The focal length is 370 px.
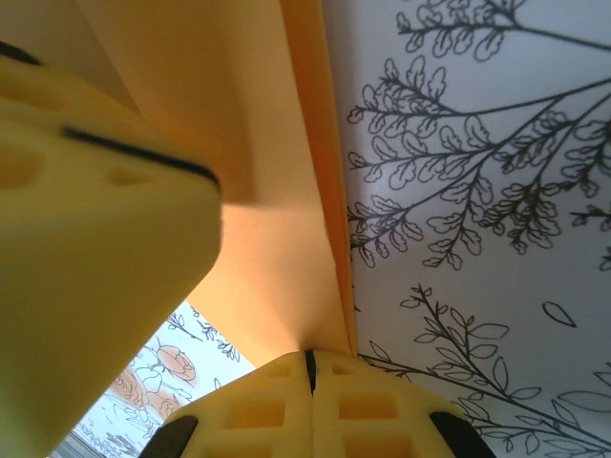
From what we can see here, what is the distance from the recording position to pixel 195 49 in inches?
2.54

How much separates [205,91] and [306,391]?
0.192 feet

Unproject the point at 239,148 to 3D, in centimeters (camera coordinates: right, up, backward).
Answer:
(-1.3, 1.5, -6.9)

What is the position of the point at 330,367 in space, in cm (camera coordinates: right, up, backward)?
(0.5, -3.0, -8.0)

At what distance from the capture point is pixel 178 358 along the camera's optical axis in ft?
0.426

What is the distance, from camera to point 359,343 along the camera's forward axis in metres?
0.083

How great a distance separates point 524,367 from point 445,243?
1.08 inches

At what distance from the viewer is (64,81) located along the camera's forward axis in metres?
0.059

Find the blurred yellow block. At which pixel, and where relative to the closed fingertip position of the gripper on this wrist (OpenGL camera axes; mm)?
(96, 191), offset (-24, 40, 53)

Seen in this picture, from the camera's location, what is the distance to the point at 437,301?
6.9 centimetres

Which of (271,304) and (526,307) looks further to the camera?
(271,304)

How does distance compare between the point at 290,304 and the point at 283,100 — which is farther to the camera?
the point at 290,304

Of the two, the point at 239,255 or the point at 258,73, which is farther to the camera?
the point at 239,255

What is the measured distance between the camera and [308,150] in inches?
2.50

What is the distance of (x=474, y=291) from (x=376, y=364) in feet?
0.100

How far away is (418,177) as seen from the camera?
0.060m

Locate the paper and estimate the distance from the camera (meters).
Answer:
[268, 239], 0.077 meters

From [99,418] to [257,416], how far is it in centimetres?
19.0

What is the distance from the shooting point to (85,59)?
0.266ft
